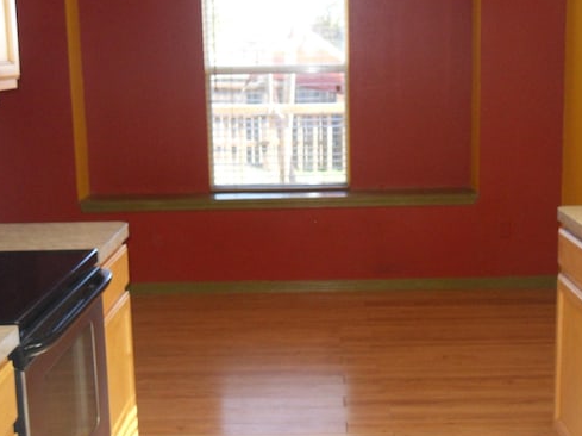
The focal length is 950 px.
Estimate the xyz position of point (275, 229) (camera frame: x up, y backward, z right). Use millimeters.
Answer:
(-69, -5761, -93)

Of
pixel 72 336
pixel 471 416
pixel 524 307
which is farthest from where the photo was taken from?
pixel 524 307

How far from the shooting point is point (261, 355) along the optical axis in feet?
15.1

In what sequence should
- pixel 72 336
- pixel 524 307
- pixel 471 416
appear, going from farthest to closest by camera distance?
1. pixel 524 307
2. pixel 471 416
3. pixel 72 336

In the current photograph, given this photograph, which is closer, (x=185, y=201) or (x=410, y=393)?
(x=410, y=393)

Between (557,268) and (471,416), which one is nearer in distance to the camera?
(471,416)

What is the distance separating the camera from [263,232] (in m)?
5.77

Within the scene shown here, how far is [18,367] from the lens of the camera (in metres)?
2.02

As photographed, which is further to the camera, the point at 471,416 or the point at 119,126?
the point at 119,126

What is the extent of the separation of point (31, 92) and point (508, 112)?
9.18 ft

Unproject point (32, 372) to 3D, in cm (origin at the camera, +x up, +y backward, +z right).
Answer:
(-34, -208, -56)

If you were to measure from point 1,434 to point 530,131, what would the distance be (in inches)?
169

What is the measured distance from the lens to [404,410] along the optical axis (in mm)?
3829

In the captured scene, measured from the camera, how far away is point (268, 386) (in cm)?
417

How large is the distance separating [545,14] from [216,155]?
213 centimetres

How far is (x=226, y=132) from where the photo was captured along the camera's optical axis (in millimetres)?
5914

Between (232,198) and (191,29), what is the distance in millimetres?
1041

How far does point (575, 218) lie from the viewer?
3064 mm

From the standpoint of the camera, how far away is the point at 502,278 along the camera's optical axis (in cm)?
574

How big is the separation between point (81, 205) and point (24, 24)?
1.09m

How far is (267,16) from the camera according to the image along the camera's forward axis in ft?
19.1

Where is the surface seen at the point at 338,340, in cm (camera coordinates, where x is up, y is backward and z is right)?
(-62, -481, 24)

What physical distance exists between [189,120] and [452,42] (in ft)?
5.44
